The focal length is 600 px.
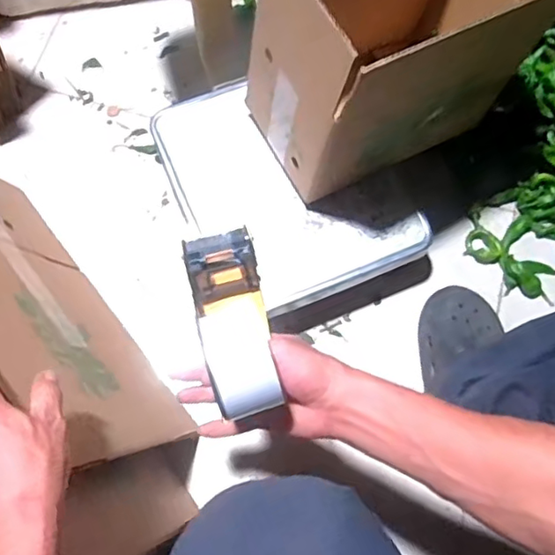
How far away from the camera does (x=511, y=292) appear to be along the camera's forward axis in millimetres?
879

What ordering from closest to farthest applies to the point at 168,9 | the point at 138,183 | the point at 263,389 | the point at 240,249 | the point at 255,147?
the point at 263,389
the point at 240,249
the point at 255,147
the point at 138,183
the point at 168,9

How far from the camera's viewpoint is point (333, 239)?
0.791 m

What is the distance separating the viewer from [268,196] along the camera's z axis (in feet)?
2.601

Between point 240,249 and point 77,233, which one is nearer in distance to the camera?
point 240,249

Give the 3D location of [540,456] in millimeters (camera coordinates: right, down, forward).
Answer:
(174, 119, 396)

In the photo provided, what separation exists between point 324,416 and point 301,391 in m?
0.028

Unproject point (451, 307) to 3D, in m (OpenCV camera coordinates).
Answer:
(0.233, 0.040, 0.803)

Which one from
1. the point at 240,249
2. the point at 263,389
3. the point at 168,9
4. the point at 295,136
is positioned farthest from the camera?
the point at 168,9

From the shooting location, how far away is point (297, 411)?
49.5cm

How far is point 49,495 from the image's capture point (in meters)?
0.372

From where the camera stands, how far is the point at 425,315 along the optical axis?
32.22 inches

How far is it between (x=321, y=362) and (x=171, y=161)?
0.437m

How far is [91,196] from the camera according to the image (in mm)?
890

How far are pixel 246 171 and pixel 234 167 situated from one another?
0.055ft

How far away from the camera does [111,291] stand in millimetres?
844

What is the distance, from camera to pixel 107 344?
0.738 meters

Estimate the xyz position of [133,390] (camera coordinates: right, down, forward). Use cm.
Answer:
(-16.6, 13.1, 68.3)

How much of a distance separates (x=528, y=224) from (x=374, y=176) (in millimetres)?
246

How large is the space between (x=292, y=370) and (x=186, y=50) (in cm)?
71.7

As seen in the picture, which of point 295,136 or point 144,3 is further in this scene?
point 144,3

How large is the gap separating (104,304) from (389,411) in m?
0.493

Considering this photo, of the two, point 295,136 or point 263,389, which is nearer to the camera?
point 263,389
